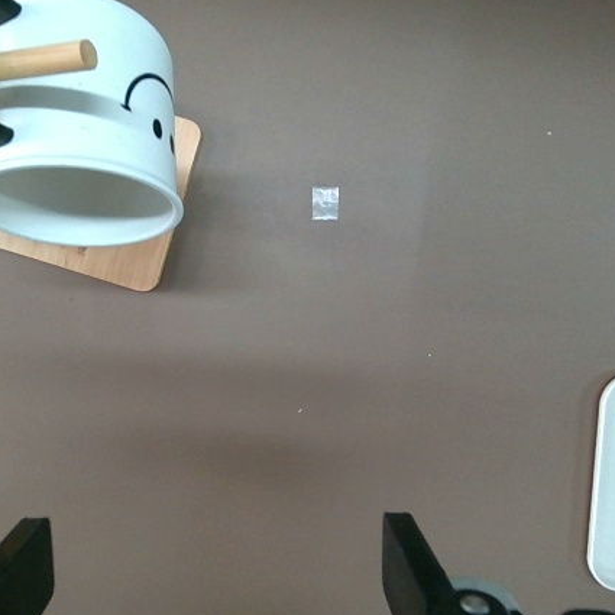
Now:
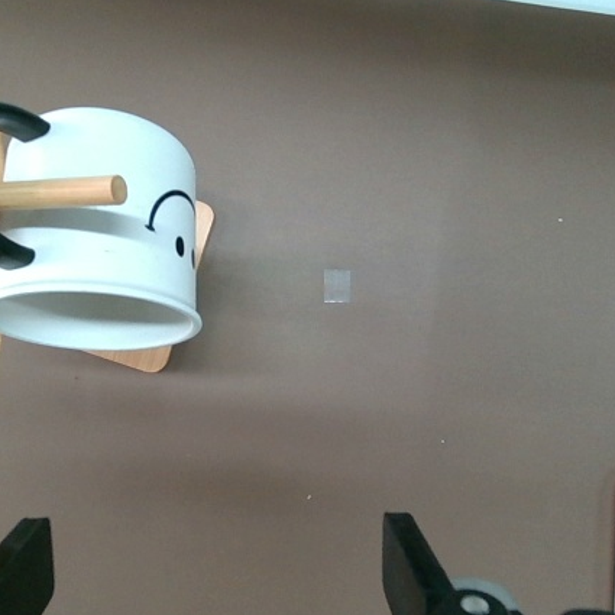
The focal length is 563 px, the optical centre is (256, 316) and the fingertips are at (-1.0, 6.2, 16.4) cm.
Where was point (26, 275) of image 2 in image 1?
[6, 153]
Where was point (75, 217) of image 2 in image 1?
[52, 97]
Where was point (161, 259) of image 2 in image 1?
[138, 138]
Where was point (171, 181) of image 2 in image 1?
[145, 64]
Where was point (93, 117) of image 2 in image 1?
out of view
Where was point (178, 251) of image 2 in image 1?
[156, 133]
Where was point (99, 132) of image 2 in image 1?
[70, 12]
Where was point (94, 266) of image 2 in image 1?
[72, 142]
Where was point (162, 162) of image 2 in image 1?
[136, 45]
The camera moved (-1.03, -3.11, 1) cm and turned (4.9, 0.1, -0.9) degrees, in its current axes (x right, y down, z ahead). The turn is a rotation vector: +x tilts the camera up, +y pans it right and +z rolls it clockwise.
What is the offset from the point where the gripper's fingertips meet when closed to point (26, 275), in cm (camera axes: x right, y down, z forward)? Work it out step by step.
In image 1: (6, 153)
Lens distortion: small
Corrected for the turn = (6, 153) rotated by (-4.9, -0.1, 0.9) degrees = (12, 200)
Shift in y = 200 - 275 = -75 px
Pixels from centre = 200 - 316 = -116 px
Depth = (focal length * move down - pixels from centre * move ahead) / shift = (563 * (-3.11) - (-116) * 1) / (-75) = (-1750.93 - (-116)) / (-75) = -1634.93 / (-75) = 21.8 cm
Right of the camera = (x - centre x) * depth / focal length = (26 - 256) * 21.8 / 563 = -8.9 cm
Down from the camera = (y - centre y) * depth / focal length = (275 - 316) * 21.8 / 563 = -1.6 cm
From the fingertips = (right, down, depth) - fingertips = (-8.9, -1.6, 21.8) - (-1.0, 6.2, 16.4) = (-7.9, -7.8, 5.4) cm
Between the fingers? no
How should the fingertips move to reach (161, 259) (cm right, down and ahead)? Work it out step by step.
In image 1: (138, 138)
Lens distortion: small
Corrected for the turn = (138, 138) rotated by (-4.9, -0.1, 0.9) degrees = (142, 188)
Shift in y = 188 - 259 = -71 px
Pixels from centre = 188 - 316 = -128 px
Depth = (focal length * move down - pixels from centre * move ahead) / shift = (563 * (-3.11) - (-128) * 1) / (-71) = (-1750.93 - (-128)) / (-71) = -1622.93 / (-71) = 22.9 cm
Right of the camera = (x - centre x) * depth / focal length = (161 - 256) * 22.9 / 563 = -3.9 cm
Down from the camera = (y - centre y) * depth / focal length = (259 - 316) * 22.9 / 563 = -2.3 cm
From the fingertips = (right, down, depth) - fingertips = (-3.9, -2.3, 22.9) - (-1.0, 6.2, 16.4) = (-2.9, -8.5, 6.5) cm
Between the fingers? no
